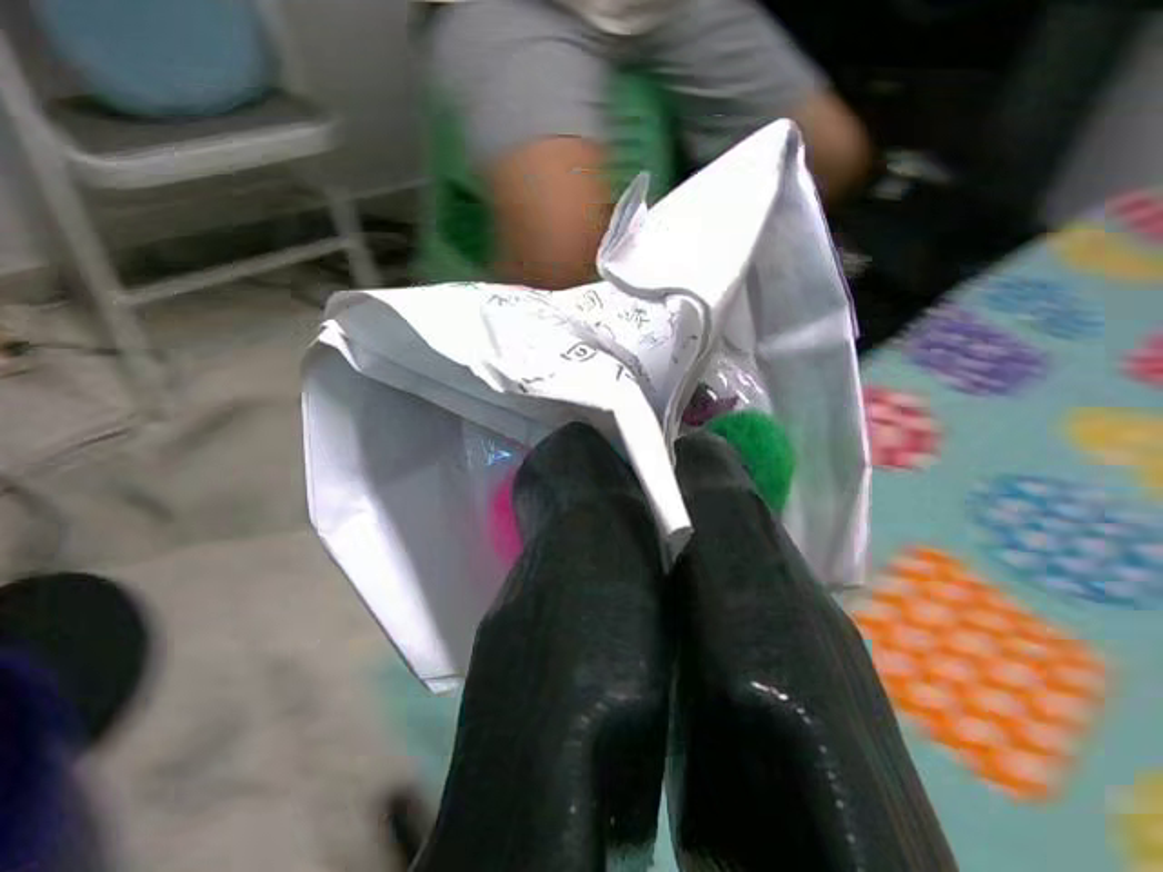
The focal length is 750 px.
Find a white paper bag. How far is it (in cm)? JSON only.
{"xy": [720, 271], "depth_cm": 10.7}
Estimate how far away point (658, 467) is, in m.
0.07
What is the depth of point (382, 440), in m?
0.11
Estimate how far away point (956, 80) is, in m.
0.95
